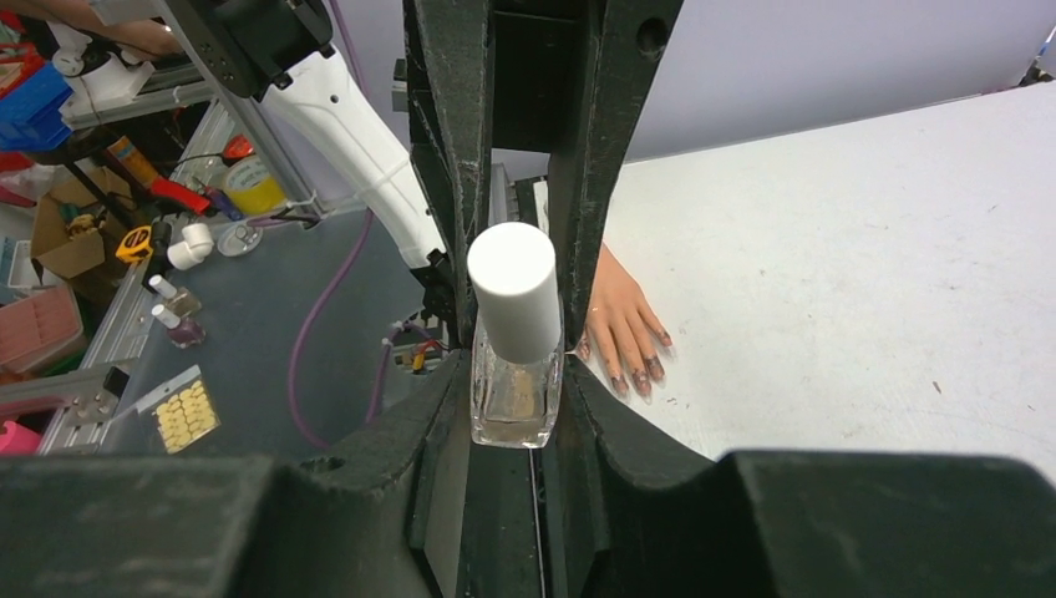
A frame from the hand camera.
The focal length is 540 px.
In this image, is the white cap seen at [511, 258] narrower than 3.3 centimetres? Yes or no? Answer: Yes.
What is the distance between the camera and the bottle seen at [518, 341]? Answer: 10.5 centimetres.
